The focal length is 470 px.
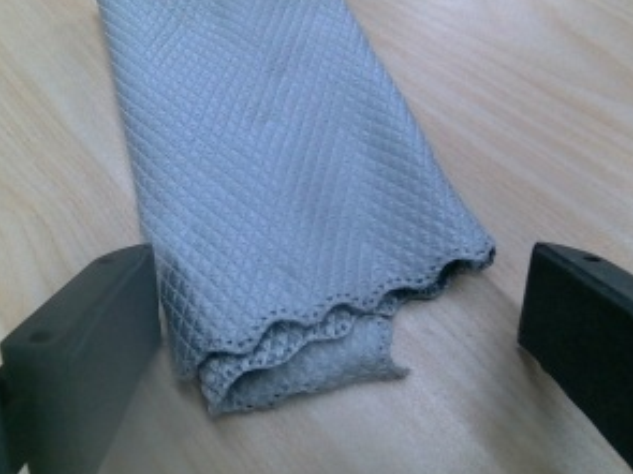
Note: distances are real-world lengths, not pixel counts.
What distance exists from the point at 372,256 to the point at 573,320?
0.134 feet

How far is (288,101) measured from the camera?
0.123 meters

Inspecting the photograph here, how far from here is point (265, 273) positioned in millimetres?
98

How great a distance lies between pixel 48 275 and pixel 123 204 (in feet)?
0.081

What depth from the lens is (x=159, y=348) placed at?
93 millimetres

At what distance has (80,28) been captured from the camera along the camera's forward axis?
15.1 cm

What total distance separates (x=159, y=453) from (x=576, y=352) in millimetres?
78

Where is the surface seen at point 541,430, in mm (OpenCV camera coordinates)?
(45, 38, 94)

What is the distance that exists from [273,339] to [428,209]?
0.151 feet

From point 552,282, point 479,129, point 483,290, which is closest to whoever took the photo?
point 552,282

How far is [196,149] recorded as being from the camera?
4.54 inches

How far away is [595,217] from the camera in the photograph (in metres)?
0.119

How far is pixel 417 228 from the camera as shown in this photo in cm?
10.6

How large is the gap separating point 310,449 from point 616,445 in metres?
0.051

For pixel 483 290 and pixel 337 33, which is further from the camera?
pixel 337 33

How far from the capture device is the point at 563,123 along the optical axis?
0.134 meters

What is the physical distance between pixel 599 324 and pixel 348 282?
0.149ft

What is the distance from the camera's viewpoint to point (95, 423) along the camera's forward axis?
64mm

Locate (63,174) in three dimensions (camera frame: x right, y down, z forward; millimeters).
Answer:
(-68, -17, 122)

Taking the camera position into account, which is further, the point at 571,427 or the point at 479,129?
the point at 479,129

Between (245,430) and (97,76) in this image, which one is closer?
(245,430)

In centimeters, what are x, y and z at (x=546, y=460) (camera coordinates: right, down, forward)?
(4.4, 4.3, 9.1)

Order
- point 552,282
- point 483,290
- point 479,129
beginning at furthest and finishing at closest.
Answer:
point 479,129 > point 483,290 > point 552,282
